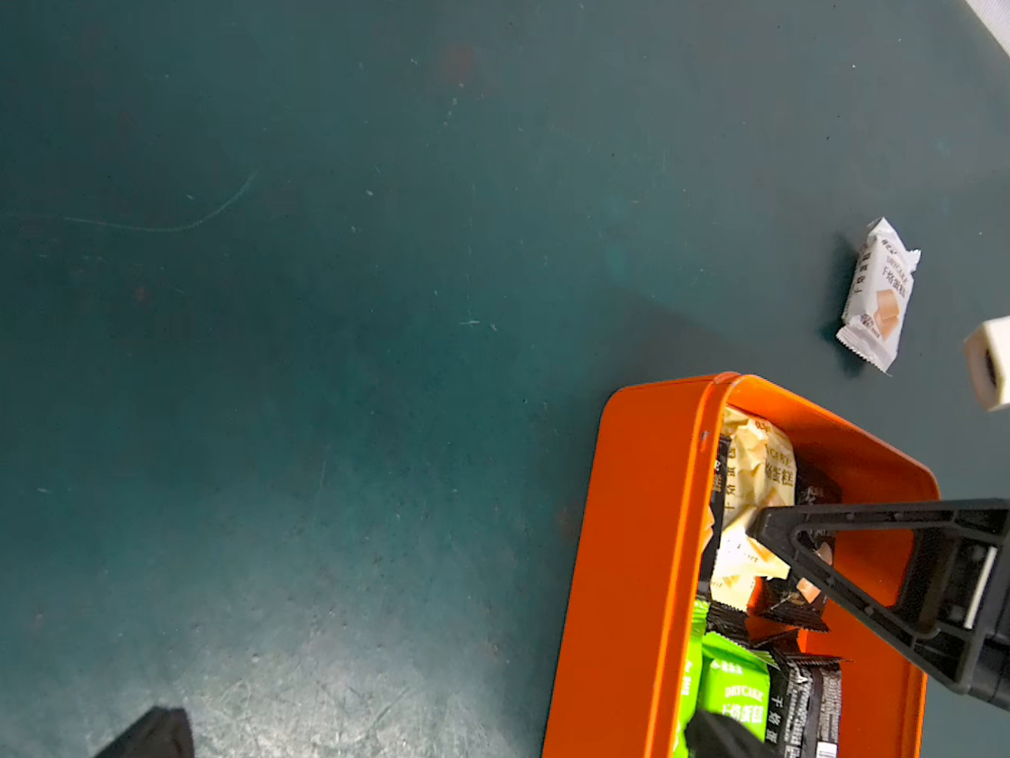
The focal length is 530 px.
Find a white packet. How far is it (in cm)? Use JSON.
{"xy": [886, 264], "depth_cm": 33.4}
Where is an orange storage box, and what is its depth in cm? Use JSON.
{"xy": [613, 721], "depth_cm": 19.8}
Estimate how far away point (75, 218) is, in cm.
15.4
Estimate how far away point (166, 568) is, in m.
0.16
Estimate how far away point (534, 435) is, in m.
0.23
